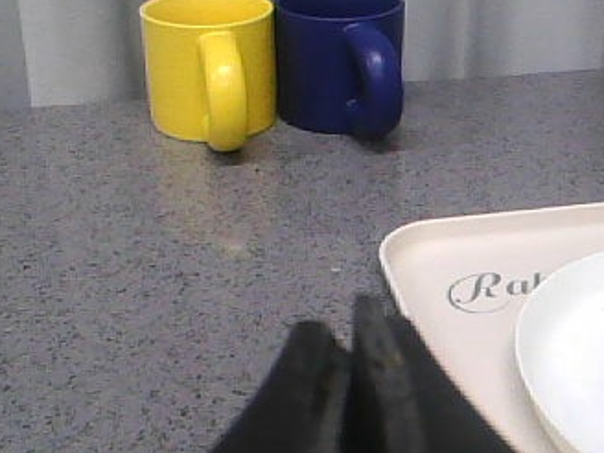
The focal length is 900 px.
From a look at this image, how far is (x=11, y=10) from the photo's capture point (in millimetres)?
653

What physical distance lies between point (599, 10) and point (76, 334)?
0.478 meters

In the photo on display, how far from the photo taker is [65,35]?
64.8 centimetres

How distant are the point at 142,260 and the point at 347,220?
0.375 feet

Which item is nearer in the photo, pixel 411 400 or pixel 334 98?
pixel 411 400

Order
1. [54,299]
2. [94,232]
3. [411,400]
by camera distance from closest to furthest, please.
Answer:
1. [411,400]
2. [54,299]
3. [94,232]

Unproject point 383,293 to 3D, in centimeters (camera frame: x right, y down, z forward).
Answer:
(4.0, 3.3, 44.0)

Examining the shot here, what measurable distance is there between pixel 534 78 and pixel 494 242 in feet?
0.888

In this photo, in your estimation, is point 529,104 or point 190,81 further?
point 529,104

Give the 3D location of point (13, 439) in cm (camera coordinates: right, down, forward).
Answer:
(-11.0, 8.1, 36.1)

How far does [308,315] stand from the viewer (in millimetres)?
427

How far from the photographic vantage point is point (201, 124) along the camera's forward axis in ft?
1.945

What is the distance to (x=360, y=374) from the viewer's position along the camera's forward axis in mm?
110

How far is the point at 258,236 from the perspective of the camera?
0.493 m

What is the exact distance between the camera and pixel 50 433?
0.362 m

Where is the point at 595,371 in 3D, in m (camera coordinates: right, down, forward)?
(0.124, 0.061, 0.380)

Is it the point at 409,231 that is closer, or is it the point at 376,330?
the point at 376,330

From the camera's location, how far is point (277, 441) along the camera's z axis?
8.8cm

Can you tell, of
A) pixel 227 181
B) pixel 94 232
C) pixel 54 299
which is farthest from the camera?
pixel 227 181

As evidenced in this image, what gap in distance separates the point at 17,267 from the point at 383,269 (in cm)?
18.7

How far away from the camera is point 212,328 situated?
16.53 inches

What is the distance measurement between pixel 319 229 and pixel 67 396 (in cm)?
17.0

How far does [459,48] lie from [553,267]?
29.4 centimetres
